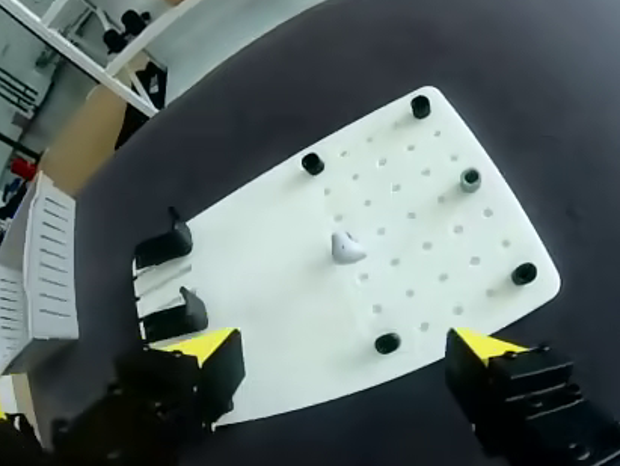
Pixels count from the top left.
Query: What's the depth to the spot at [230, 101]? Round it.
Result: 0.29 m
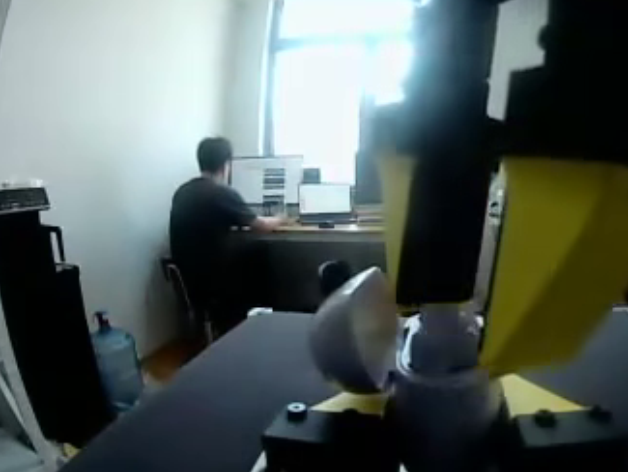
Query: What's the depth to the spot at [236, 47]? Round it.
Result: 3.15 m
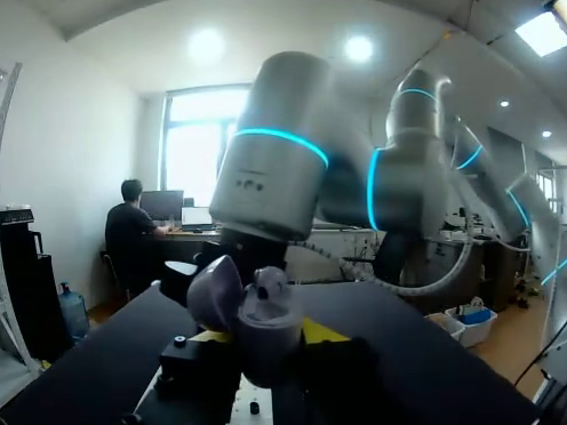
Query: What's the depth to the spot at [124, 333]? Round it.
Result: 0.33 m
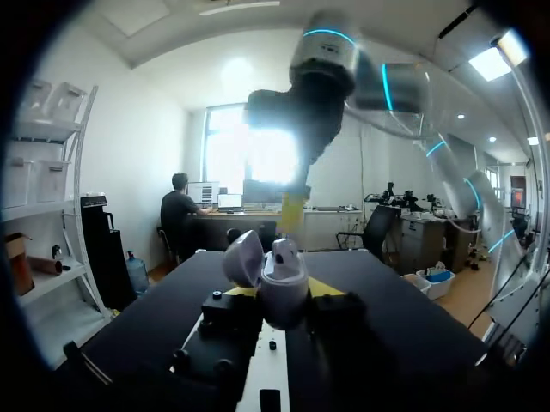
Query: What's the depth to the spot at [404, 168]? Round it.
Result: 2.70 m
